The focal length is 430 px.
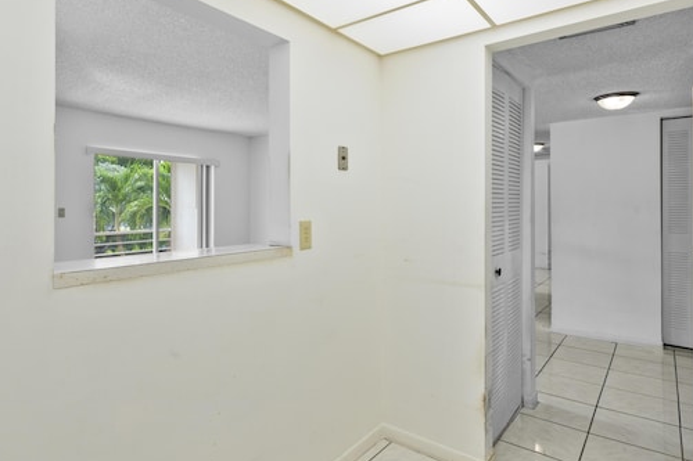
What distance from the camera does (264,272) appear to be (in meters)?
1.75

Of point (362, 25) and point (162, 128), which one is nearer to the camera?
point (362, 25)

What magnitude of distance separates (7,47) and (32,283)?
0.60m

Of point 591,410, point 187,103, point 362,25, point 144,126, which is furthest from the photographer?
point 144,126

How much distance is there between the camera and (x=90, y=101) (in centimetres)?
412

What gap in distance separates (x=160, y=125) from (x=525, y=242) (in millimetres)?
4609

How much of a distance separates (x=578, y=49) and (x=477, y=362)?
185cm

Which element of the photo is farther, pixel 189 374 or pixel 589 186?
pixel 589 186

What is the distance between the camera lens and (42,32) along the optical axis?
3.39ft

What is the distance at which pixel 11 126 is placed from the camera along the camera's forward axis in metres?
0.99

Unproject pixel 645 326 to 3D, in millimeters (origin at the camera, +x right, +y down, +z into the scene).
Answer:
(2751, 874, 4276)

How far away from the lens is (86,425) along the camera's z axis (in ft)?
3.91

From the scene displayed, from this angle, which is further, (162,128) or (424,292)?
(162,128)

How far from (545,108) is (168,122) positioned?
14.4ft

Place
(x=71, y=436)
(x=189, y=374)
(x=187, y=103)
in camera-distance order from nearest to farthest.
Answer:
1. (x=71, y=436)
2. (x=189, y=374)
3. (x=187, y=103)

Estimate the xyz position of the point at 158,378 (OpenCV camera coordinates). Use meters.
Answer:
(-0.62, 0.48, 1.37)

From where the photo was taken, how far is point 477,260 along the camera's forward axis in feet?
7.14

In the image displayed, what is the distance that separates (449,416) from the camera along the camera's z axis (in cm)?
231

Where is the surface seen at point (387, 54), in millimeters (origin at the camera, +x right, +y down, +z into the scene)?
(225, -997, 2381)

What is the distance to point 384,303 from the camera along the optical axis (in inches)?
97.9

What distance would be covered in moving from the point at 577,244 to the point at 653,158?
1020 millimetres

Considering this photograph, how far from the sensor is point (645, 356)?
3.99 m

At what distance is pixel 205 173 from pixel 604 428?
5.68 metres
